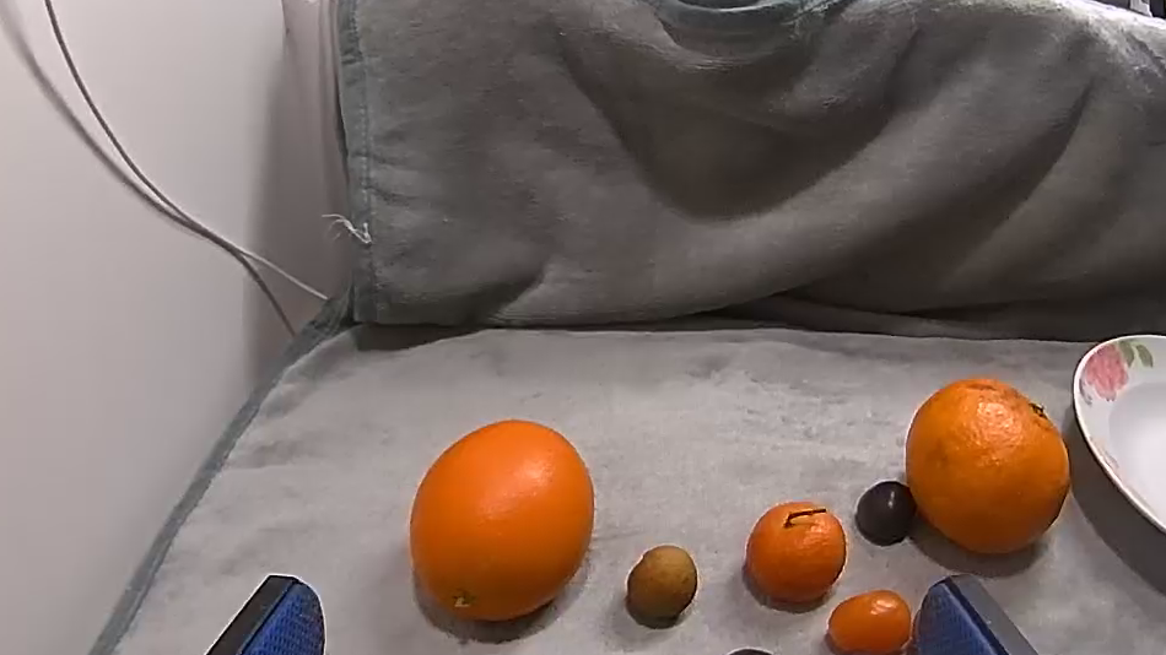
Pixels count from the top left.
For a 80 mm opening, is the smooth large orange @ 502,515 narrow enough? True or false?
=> True.
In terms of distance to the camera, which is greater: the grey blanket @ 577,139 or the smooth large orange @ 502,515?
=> The grey blanket.
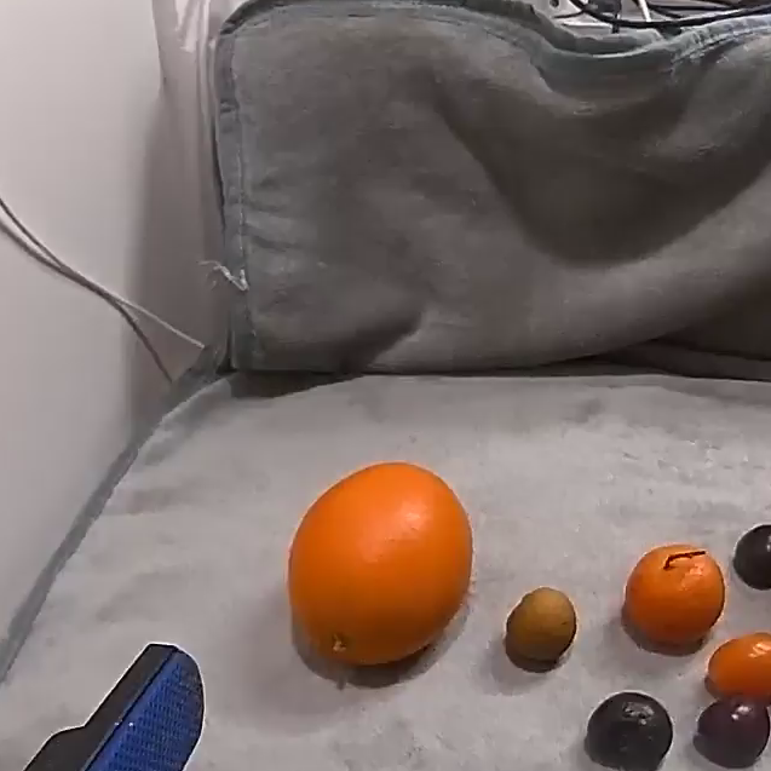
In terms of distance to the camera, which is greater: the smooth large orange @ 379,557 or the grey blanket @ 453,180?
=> The grey blanket.
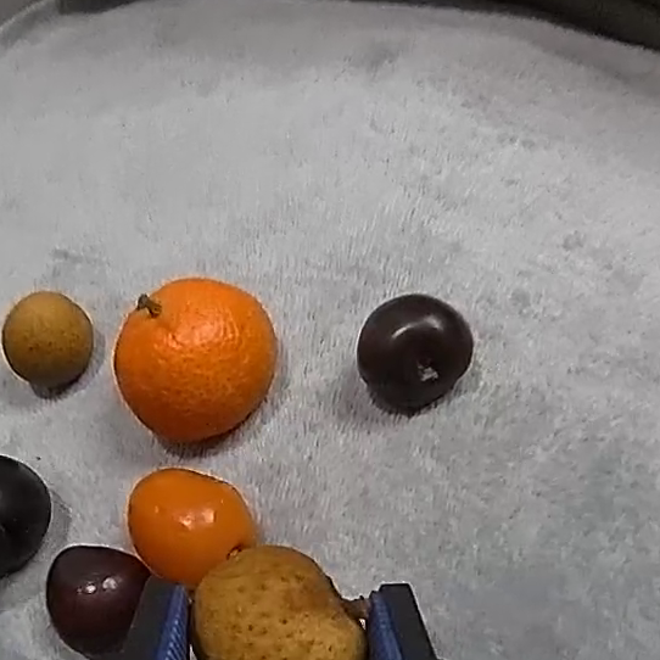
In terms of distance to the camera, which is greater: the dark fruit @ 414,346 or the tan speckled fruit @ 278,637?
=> The dark fruit.
